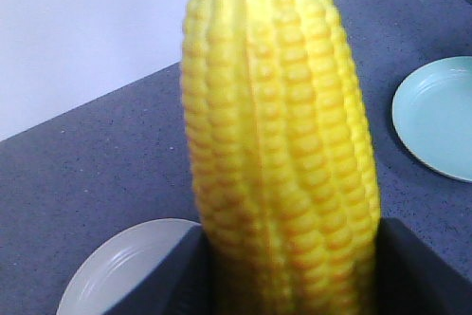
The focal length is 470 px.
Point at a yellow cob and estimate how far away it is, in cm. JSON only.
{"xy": [287, 193], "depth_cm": 9.5}
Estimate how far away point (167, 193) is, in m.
0.57
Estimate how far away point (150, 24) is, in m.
0.65
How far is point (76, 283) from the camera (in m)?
0.49
